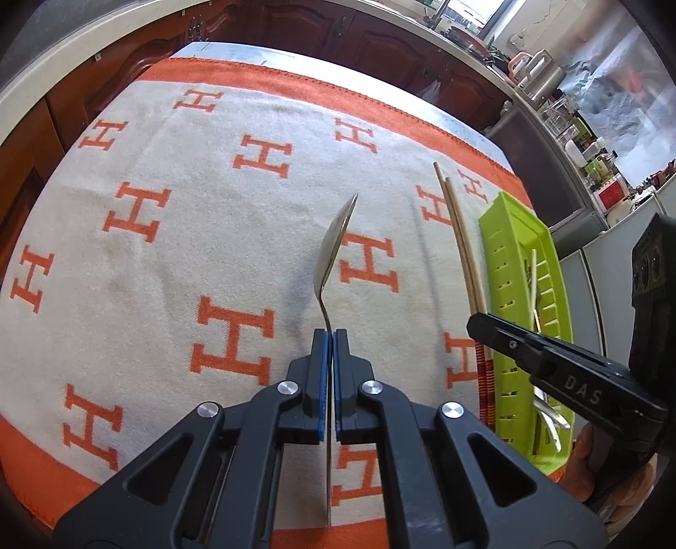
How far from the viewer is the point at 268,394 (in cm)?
7.6

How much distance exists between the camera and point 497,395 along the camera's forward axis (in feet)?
0.560

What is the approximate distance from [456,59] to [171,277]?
3.608ft

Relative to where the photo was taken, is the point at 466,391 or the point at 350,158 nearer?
the point at 466,391

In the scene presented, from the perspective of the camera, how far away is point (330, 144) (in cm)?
23.2

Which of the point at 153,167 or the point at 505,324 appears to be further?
the point at 153,167

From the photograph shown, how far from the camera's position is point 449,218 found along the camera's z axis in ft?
0.812

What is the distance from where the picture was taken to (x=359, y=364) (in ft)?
0.306

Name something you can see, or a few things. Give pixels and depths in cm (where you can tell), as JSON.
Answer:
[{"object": "metal spoon", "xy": [336, 240]}, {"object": "beige cloth", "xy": [177, 262], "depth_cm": 14.1}]

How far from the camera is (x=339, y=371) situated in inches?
3.53

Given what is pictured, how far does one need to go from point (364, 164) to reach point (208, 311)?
18.8cm

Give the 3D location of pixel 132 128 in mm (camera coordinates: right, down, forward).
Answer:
(-189, -129, 166)

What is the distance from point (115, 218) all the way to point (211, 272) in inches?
3.48

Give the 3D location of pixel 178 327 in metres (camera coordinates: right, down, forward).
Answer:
(-0.087, 0.036, 0.127)

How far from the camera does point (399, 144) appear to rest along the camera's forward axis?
0.276 meters

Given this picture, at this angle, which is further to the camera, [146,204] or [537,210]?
[537,210]

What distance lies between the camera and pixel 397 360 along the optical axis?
16.4cm

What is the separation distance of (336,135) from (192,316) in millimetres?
212
